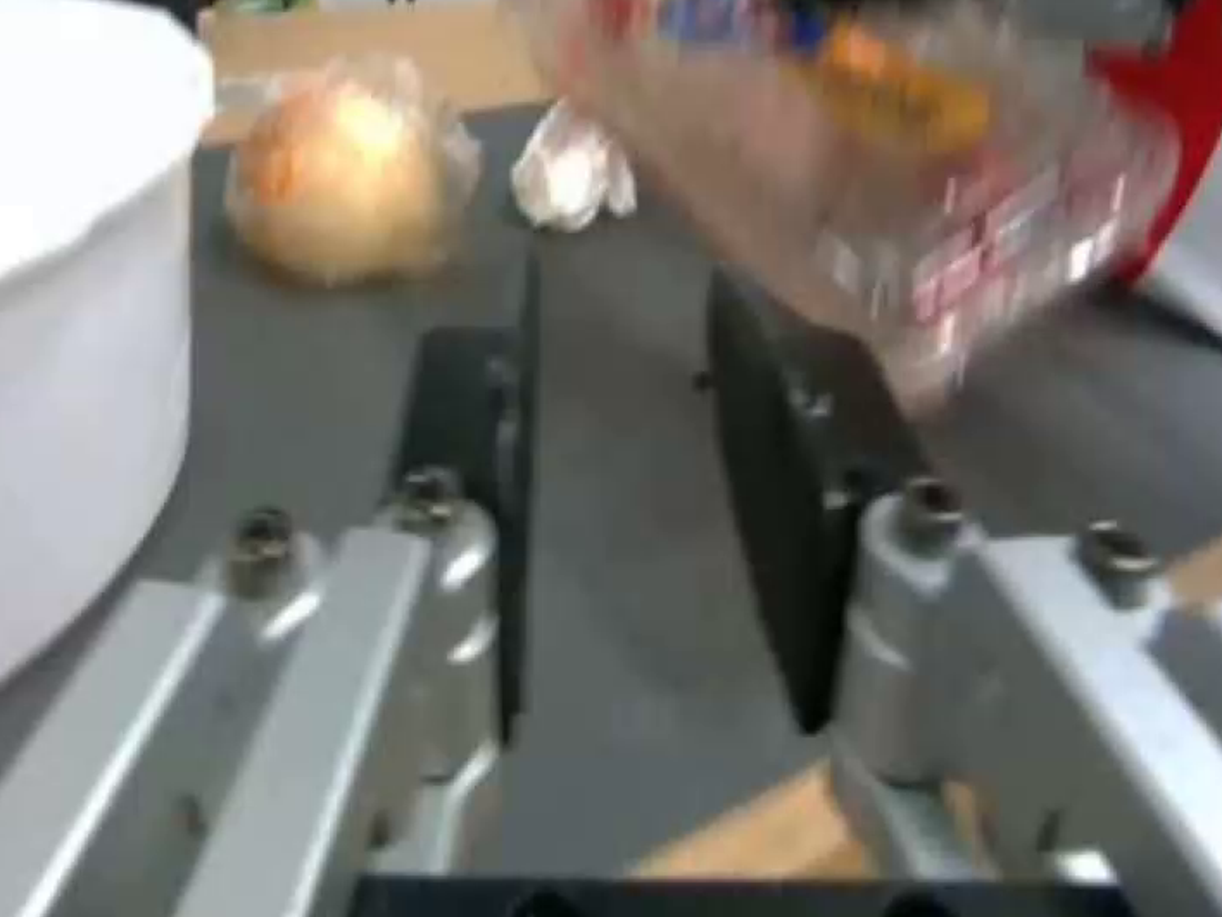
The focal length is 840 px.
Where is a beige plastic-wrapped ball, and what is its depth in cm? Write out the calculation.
Pixel: (347, 189)
Opposite edges: (238, 147), (458, 226)
Size in the image = √((458 − 238)² + (226 − 147)²) = 234 px
Real size ≈ 9.6 cm
Distance = focal length × real size ÷ size in the image = 840 × 9.6 ÷ 234 = 34.5 cm
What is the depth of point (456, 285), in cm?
36.8
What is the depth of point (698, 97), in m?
0.27
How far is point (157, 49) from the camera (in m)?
0.27
